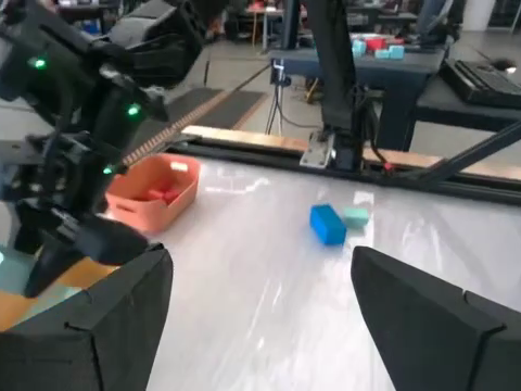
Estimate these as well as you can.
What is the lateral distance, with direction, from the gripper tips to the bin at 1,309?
247 mm to the left
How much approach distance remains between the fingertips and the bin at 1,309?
About 198 mm
